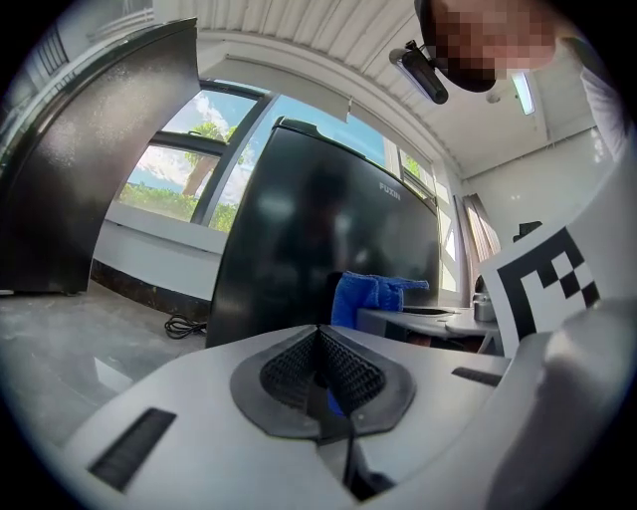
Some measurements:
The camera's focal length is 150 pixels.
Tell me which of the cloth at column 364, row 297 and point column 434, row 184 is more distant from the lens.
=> point column 434, row 184
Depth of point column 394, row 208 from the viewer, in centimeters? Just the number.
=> 23.8
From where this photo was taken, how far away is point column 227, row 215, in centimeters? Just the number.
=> 92.2
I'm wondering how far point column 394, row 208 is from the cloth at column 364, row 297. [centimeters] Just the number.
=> 17.4
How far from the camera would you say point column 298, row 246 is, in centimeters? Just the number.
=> 16.7
